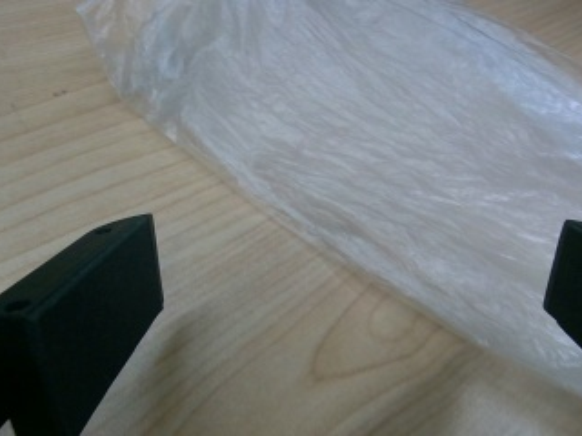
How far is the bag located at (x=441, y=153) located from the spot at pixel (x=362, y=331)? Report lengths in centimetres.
7.8 centimeters

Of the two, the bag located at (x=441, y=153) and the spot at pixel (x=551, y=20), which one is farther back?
the spot at pixel (x=551, y=20)

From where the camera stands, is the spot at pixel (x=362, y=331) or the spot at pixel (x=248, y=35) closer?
the spot at pixel (x=362, y=331)

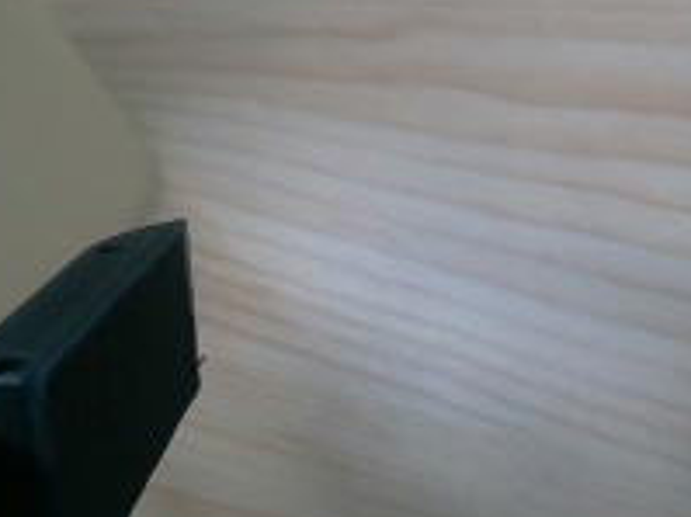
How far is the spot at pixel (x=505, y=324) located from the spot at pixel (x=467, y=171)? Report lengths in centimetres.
3.6 centimeters

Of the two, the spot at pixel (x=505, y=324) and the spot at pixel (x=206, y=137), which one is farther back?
the spot at pixel (x=206, y=137)

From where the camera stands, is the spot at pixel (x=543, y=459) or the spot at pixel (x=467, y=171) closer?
the spot at pixel (x=543, y=459)

